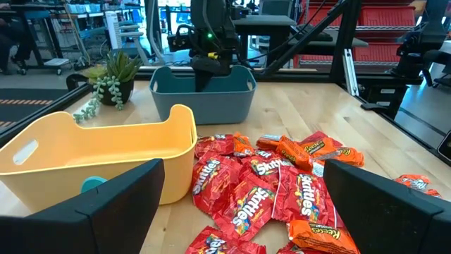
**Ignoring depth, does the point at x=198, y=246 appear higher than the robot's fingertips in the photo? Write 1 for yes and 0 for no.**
0.

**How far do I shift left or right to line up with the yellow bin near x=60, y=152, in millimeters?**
Lining my fingers up with the yellow bin near x=60, y=152 takes a sideways move of 249 millimeters left.

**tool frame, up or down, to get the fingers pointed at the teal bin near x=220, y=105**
In the gripper frame, the vertical direction toward the teal bin near x=220, y=105 is down.

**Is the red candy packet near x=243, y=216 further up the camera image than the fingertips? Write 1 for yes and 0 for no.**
0.

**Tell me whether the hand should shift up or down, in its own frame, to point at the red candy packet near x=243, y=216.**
For pointing at the red candy packet near x=243, y=216, the required vertical shift in gripper coordinates is down.

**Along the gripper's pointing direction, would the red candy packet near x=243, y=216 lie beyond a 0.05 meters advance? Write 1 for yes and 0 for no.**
1

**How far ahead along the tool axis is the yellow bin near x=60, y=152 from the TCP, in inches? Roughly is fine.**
In the pointing direction, the distance still to close between the jaws and the yellow bin near x=60, y=152 is 8 inches.

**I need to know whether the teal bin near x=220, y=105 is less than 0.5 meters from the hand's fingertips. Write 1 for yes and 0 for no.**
1

